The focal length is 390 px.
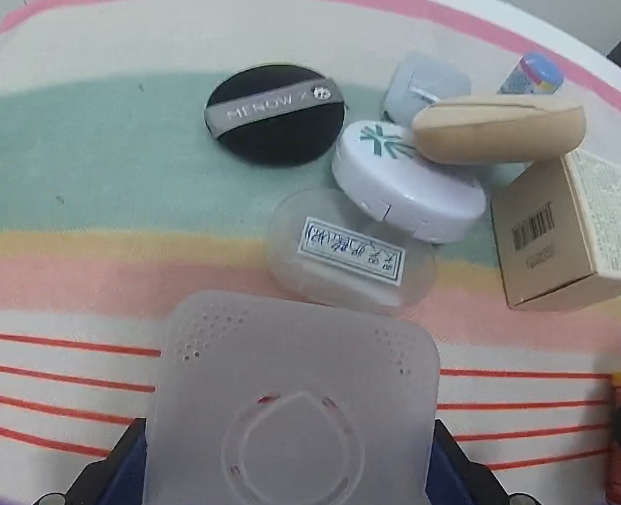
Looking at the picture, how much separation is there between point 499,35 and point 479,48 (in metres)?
0.04

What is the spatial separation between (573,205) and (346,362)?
0.09 metres

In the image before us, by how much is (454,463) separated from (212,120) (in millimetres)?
141

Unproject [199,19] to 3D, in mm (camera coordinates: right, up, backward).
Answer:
(-57, 132, -179)

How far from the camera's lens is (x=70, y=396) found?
0.11 m

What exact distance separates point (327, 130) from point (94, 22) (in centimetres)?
16.3

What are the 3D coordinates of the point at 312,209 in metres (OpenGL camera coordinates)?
(0.001, 0.016, -0.141)

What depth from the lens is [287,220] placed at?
139 mm

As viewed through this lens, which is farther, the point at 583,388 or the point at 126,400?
the point at 583,388

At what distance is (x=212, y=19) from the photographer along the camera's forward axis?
0.18m

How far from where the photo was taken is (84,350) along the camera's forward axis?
0.11 meters

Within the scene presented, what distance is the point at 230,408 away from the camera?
0.307ft

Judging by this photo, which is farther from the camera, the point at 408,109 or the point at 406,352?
the point at 408,109

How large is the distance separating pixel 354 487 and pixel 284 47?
190 millimetres

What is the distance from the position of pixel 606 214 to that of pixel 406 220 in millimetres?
74

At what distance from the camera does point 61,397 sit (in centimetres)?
10.5

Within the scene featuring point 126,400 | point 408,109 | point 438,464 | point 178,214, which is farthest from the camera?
point 408,109

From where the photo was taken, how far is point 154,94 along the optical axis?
0.15 meters

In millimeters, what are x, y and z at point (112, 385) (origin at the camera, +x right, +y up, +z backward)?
(-66, -42, -110)

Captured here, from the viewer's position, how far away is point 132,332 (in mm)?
117

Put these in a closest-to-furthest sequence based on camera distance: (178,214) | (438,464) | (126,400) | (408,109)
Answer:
(438,464) → (126,400) → (178,214) → (408,109)

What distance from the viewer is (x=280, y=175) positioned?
0.15 meters

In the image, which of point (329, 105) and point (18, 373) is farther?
point (329, 105)
